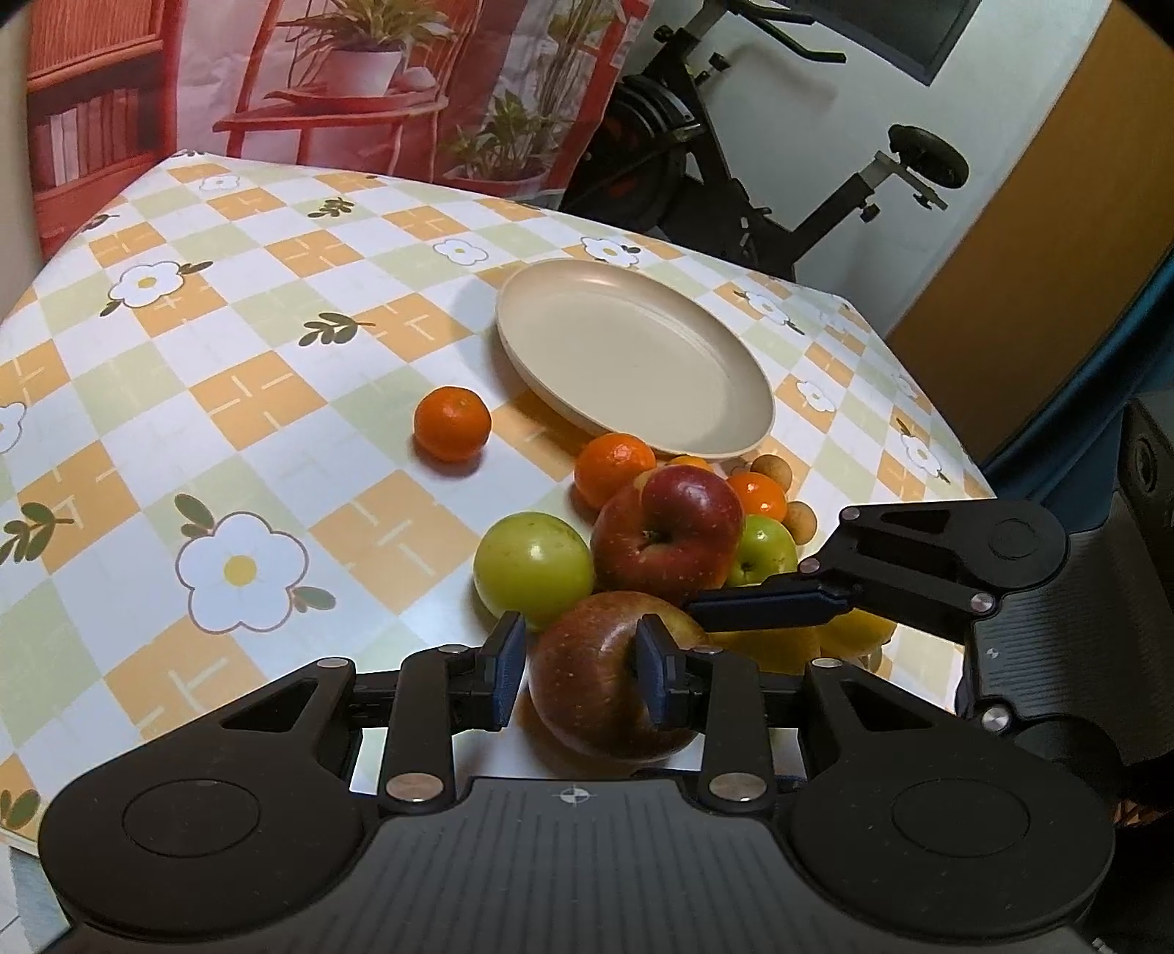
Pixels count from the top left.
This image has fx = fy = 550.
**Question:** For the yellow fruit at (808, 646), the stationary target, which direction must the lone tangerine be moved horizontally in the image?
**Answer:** Right

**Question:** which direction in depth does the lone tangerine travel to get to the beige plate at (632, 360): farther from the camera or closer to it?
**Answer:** Farther

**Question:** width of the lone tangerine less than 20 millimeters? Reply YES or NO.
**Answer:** NO

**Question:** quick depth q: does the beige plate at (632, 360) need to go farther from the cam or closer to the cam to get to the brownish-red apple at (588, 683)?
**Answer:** Closer

